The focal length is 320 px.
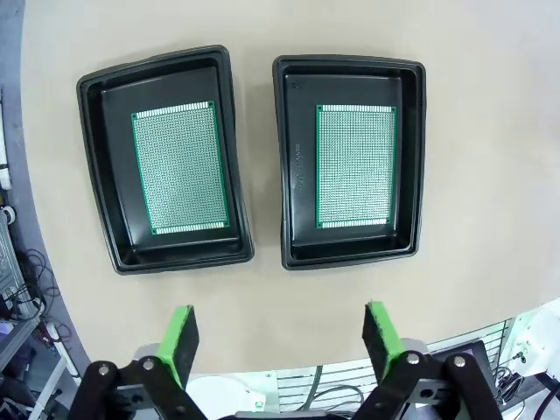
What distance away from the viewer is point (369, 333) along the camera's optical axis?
137mm

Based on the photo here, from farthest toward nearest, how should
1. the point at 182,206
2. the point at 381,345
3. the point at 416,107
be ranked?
the point at 182,206
the point at 416,107
the point at 381,345

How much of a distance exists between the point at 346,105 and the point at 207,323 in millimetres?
277

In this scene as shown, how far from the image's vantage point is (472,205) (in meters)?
0.326

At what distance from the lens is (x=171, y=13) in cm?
23.7

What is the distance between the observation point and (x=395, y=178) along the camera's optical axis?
1.003 feet

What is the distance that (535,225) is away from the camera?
1.138 ft

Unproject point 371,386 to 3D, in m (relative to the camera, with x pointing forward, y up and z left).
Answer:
(0.600, -0.374, -0.199)

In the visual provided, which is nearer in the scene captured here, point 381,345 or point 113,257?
point 381,345

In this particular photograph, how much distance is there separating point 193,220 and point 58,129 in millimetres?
174

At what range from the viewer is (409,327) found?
14.75 inches

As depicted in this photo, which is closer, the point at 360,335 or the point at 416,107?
the point at 416,107

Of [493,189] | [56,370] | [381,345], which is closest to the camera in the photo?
[381,345]

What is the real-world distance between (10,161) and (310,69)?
4.813 ft

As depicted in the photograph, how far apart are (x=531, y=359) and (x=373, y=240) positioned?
2.192 feet

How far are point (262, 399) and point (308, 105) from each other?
54.5 cm

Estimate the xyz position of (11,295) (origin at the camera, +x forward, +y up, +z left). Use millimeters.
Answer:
(1032, -369, 1224)

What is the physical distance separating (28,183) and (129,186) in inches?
49.10

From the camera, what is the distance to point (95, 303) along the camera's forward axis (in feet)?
1.064

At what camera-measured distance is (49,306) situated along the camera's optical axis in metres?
1.274

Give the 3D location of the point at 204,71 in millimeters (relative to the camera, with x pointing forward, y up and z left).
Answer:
(256, 127, 67)

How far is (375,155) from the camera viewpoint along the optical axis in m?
0.297

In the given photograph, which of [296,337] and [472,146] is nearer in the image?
[472,146]
